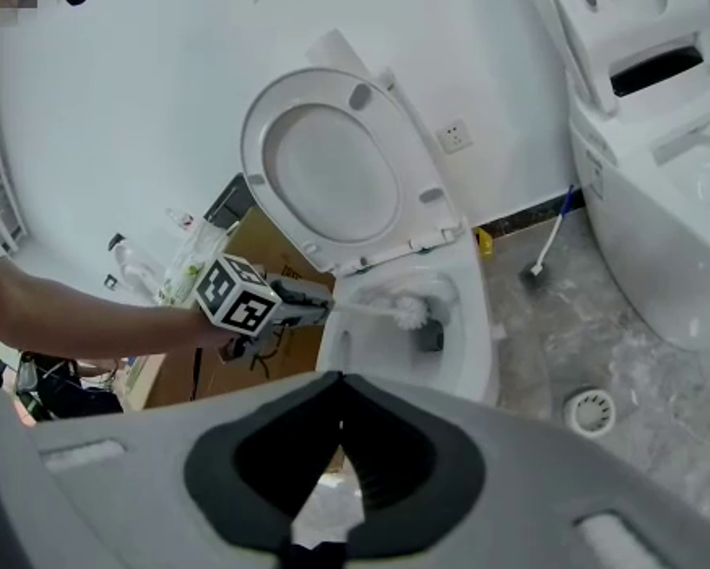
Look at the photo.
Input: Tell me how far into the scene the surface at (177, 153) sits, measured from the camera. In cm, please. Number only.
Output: 70.8
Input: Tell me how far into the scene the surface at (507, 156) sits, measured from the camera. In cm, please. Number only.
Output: 60.7
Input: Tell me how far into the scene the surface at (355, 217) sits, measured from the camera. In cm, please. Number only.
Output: 48.8
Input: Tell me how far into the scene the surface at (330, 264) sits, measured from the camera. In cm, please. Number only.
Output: 59.5
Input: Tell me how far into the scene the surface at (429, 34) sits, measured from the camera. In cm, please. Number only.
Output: 38.8
